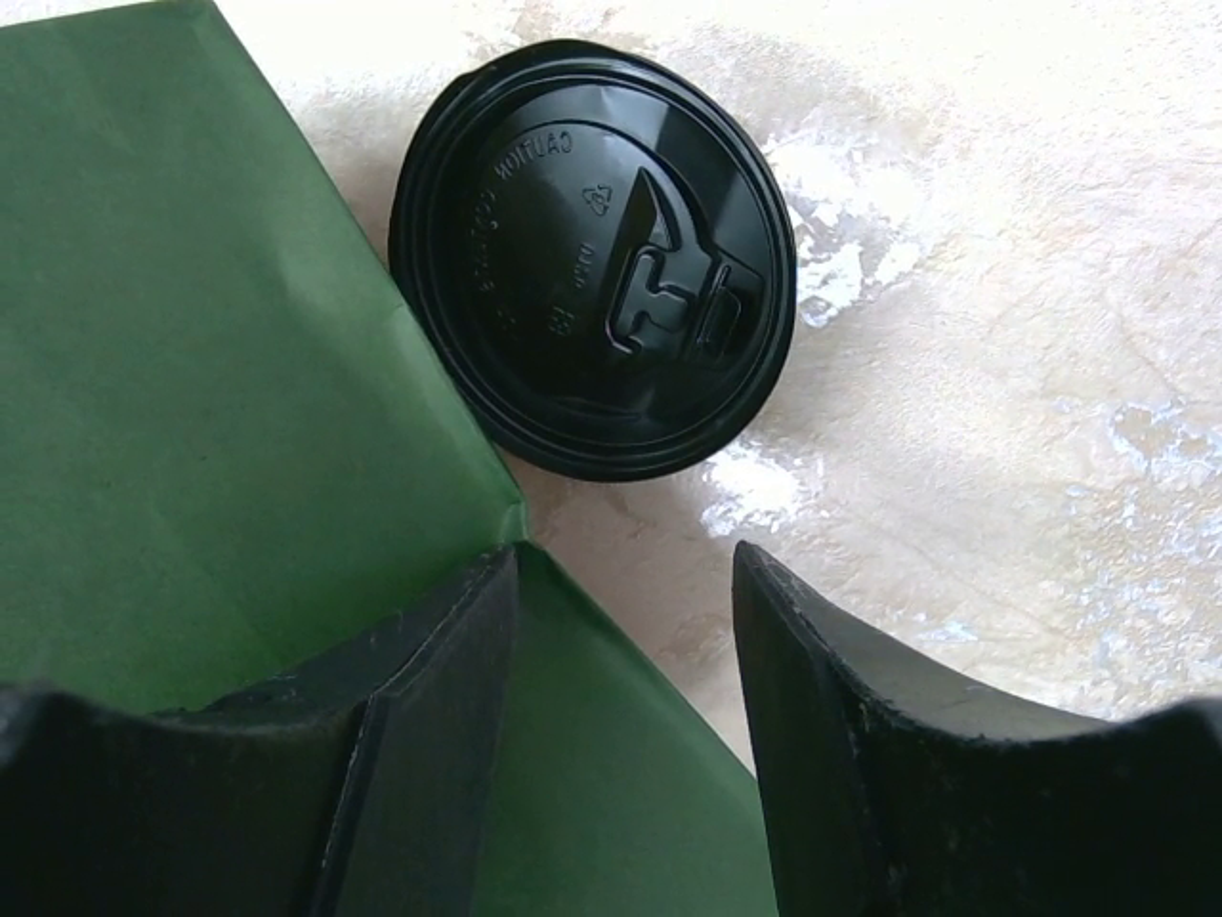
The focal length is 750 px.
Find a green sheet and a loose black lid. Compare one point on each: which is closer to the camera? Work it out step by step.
Green sheet: pixel (193, 383), depth ≈ 13.6 cm
Loose black lid: pixel (594, 258), depth ≈ 16.6 cm
Compare the depths: 13.6 < 16.6
Closer: green sheet
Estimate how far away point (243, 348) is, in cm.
14.0
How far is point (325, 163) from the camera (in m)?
0.187
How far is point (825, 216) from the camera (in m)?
0.181
